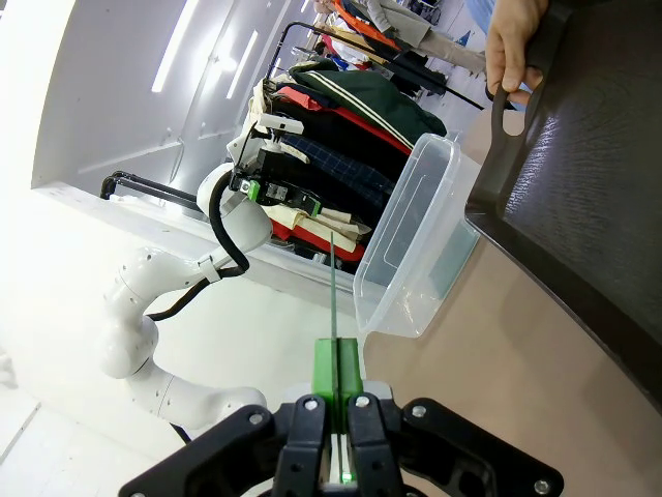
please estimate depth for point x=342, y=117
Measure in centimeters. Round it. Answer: 159 cm
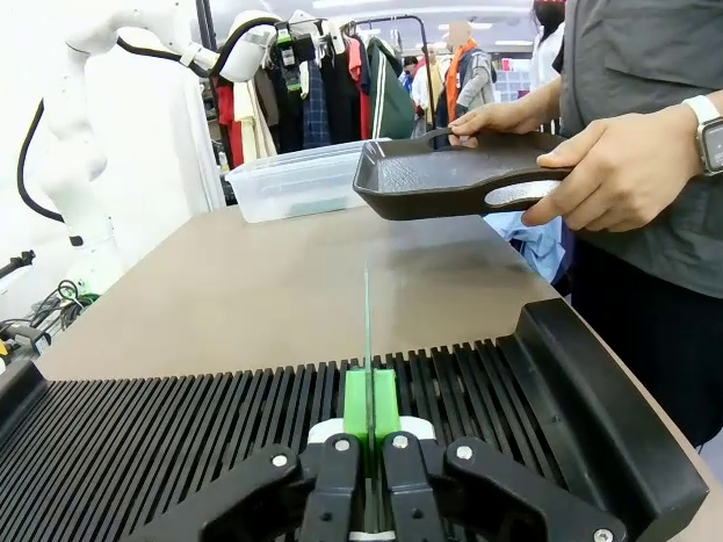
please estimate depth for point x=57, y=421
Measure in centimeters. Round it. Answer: 25 cm
